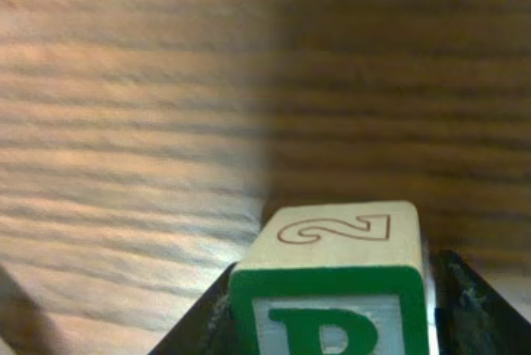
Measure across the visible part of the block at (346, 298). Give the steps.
Actual span ≈ 3.0 cm
Edges: (232, 305), (423, 294)
Span in pixels = √((423 − 232)² + (305 − 294)²) = 191 px
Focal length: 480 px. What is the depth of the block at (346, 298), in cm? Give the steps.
Distance = focal length × actual span ÷ span in pixels = 480 × 3.0 ÷ 191 = 7.5 cm
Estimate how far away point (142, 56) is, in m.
0.103
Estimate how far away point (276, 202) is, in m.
0.103
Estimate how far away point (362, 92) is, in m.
0.097
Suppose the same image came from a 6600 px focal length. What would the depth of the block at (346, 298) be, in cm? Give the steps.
Distance = focal length × actual span ÷ span in pixels = 6600 × 3.0 ÷ 191 = 103.7 cm
